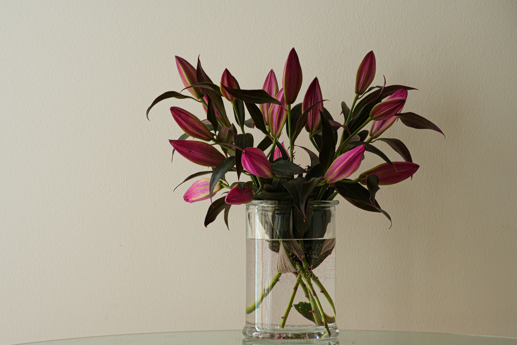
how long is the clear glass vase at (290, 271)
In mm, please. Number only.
207
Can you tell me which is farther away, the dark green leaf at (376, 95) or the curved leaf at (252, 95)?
dark green leaf
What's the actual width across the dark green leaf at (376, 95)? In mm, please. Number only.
22
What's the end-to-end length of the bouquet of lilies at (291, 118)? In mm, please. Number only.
456
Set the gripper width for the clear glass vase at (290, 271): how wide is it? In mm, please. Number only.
135
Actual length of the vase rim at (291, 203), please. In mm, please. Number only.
142
